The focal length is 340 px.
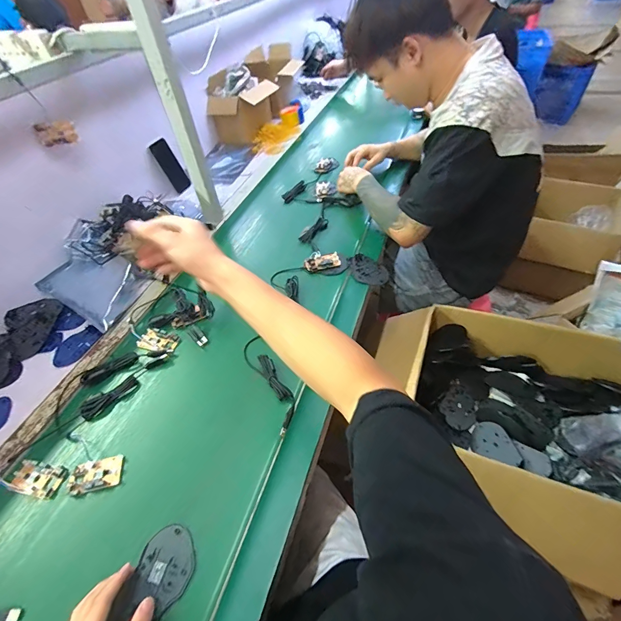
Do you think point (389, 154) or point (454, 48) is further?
point (389, 154)

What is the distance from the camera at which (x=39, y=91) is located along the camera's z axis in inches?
30.65

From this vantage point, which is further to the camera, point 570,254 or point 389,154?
point 570,254

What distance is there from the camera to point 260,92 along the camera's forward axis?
54.91 inches

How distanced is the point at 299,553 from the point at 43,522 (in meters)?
0.400

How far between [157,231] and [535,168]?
0.823 meters

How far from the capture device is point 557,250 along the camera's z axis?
63.45 inches

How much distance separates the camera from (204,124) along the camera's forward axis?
1474mm

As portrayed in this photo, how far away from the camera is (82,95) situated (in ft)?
2.789

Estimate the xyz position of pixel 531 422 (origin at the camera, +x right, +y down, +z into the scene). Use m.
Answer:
(0.446, 0.227, 0.690)

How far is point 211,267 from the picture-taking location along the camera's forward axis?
42.6cm

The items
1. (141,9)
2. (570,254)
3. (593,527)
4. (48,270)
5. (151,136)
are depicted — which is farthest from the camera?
(570,254)

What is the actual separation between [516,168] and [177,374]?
843 millimetres

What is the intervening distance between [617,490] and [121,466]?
2.739ft

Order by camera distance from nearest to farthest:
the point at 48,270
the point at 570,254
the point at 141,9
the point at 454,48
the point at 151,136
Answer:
1. the point at 141,9
2. the point at 454,48
3. the point at 48,270
4. the point at 151,136
5. the point at 570,254

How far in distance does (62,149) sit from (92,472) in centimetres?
74.6

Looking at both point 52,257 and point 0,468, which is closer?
point 0,468

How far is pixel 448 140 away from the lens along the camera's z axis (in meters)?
0.685

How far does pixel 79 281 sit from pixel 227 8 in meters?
1.223

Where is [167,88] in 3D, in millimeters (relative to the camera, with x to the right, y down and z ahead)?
(-318, -493, 759)

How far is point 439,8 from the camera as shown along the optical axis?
704 mm

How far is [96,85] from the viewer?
2.851ft

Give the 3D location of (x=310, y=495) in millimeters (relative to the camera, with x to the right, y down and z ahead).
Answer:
(0, 345, 634)
